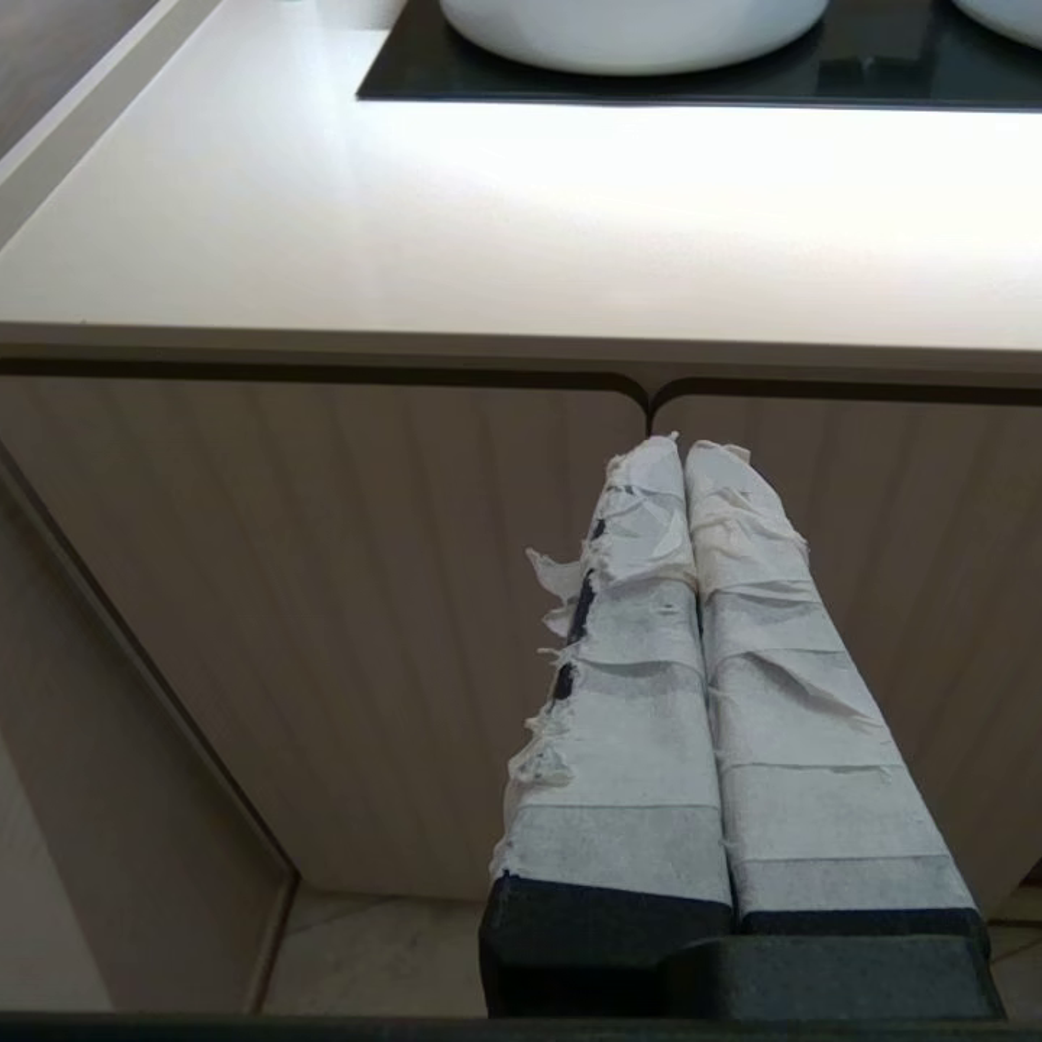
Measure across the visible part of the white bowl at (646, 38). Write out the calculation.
Actual span ≈ 25.5 cm
Edges: (468, 38), (795, 38)
Span in the image = 795 - 468 = 327 px
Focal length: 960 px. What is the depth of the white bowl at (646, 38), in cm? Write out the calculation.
Distance from the camera = focal length × actual span / span in the image = 960 × 25.5 / 327 = 74.9 cm
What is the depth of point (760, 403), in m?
0.539
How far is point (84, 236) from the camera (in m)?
0.590
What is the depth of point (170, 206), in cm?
61.5
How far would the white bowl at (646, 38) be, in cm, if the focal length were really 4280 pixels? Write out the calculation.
Distance from the camera = focal length × actual span / span in the image = 4280 × 25.5 / 327 = 333.8 cm
